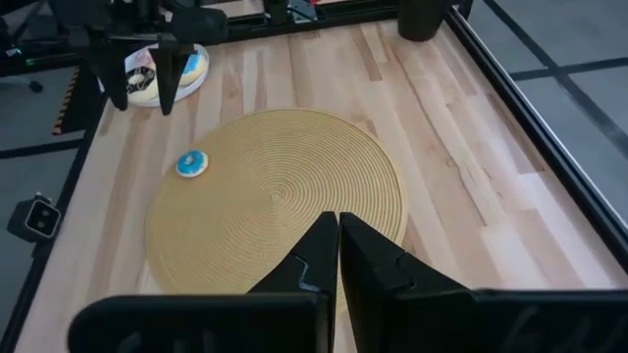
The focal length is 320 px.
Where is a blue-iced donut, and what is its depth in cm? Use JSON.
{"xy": [192, 161], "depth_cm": 49.5}
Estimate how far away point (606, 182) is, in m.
1.372
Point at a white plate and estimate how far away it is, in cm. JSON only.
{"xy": [190, 88], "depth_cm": 60.9}
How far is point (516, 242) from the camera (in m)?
0.399
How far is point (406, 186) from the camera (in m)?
0.458
